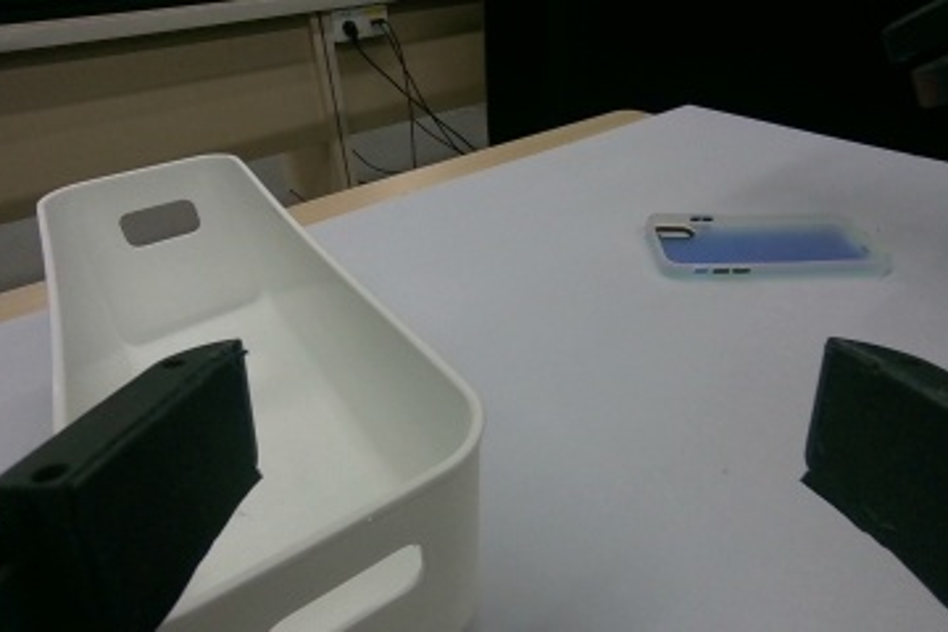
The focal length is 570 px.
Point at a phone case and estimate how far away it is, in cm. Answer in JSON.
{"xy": [712, 246], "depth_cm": 40.8}
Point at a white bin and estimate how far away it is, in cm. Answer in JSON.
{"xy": [343, 554], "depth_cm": 12.7}
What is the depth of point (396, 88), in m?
1.797
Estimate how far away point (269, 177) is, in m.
2.348
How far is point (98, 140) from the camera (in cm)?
140.0
